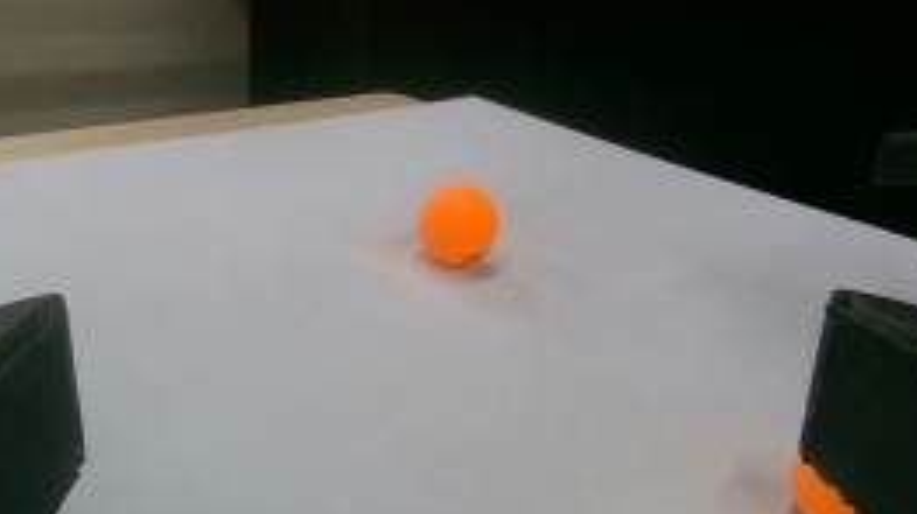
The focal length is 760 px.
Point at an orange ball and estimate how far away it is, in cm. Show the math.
Position in the image: (453, 222)
Edge pixels: (428, 253), (485, 196)
Apparent span = √((485 - 428)² + (253 - 196)²) = 81 px
True span ≈ 3.9 cm
Distance = focal length · true span / apparent span = 760 · 3.9 / 81 = 36.6 cm
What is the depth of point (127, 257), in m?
0.35
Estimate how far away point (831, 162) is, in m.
0.84
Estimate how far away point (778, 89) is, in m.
0.87
